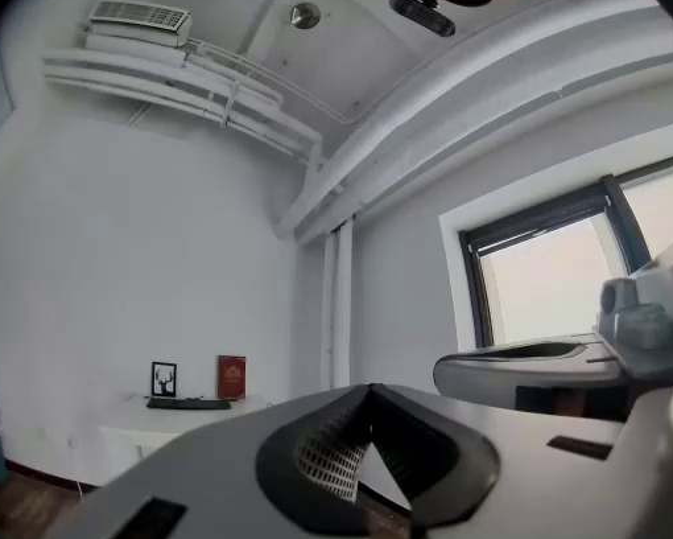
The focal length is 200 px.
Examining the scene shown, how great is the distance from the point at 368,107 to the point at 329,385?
2.255m

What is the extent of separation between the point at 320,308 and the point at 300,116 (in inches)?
74.96

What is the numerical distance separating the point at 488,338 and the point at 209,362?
165.9 cm

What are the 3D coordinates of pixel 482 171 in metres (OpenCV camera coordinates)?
(0.721, -0.517, 0.796)

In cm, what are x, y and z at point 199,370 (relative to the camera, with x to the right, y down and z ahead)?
(-87.1, 61.1, 105.5)

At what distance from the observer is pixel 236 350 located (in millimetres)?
1222

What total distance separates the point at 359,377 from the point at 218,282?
3.799 ft

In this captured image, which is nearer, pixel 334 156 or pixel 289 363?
pixel 334 156

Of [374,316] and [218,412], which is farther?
[374,316]

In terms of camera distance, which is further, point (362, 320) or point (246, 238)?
point (246, 238)

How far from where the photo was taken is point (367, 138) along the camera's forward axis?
802mm

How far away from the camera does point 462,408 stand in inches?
2.44

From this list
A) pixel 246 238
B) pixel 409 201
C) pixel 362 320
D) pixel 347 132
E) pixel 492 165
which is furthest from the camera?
pixel 347 132

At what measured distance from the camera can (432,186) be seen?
1.063 metres

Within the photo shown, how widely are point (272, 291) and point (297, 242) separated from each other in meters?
0.496

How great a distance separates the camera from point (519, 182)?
644 millimetres

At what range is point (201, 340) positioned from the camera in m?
1.119

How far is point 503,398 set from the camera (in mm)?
63

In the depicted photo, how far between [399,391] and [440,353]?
0.918 meters

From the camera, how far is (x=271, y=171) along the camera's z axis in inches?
71.30

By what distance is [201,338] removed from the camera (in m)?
1.123

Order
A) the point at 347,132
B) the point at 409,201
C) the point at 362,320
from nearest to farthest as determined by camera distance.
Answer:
the point at 409,201
the point at 362,320
the point at 347,132

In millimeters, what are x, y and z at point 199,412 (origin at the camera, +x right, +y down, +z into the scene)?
(-689, 676, 751)
